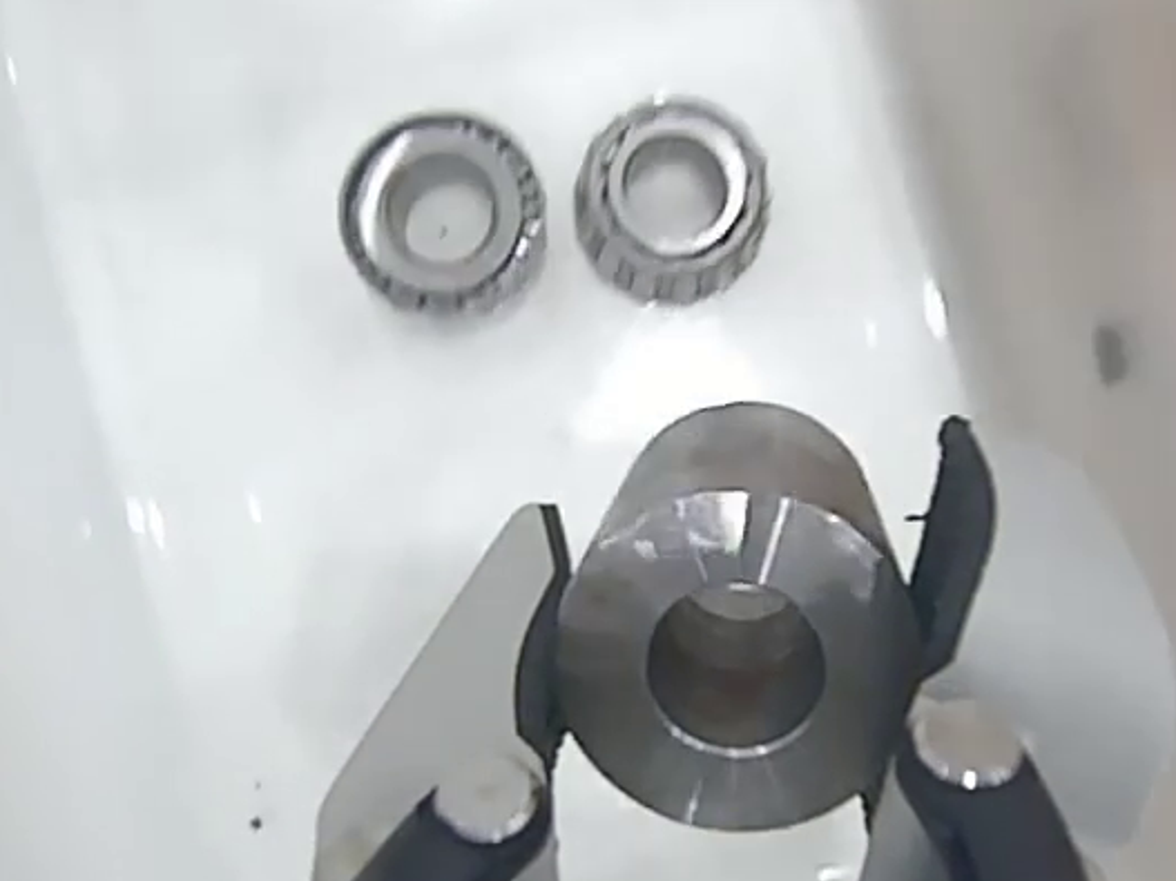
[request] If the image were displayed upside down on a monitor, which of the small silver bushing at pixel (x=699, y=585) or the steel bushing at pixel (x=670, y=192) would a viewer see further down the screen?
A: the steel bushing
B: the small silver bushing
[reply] A
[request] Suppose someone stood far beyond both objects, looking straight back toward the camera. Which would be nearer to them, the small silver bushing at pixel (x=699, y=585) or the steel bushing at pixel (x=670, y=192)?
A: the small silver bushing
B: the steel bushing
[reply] B
